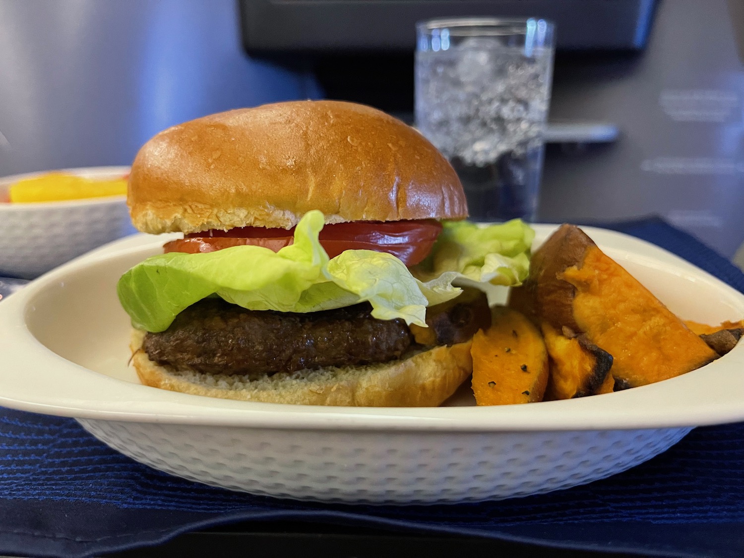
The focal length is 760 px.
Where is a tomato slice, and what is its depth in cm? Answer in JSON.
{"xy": [331, 239], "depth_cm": 22.7}
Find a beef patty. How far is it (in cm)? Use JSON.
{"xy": [275, 340], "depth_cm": 21.8}
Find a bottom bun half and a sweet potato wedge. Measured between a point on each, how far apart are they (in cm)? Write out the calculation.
Bottom bun half: pixel (327, 383), depth: about 22.0 cm
Sweet potato wedge: pixel (610, 311), depth: about 21.4 cm
Offset across the image: about 8.3 cm
Depth offset = 22.0 - 21.4 = 0.6 cm
Total distance = sqrt(offset across the image^2 + depth offset^2) = sqrt(8.3^2 + 0.6^2) = 8.3 cm
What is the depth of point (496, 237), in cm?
27.3
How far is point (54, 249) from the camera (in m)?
0.337
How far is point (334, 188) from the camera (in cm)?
21.9
